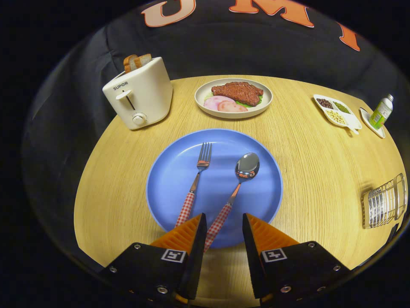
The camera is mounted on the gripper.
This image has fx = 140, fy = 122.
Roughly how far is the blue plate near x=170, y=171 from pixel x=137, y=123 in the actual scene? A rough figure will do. 17cm
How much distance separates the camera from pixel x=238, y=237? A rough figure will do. 15cm
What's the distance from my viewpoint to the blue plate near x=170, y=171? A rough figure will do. 24cm
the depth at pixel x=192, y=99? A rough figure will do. 39cm
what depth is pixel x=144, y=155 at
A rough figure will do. 29cm
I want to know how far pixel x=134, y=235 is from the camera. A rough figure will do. 19cm
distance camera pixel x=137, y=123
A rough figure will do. 31cm
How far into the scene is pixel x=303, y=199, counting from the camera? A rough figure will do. 18cm
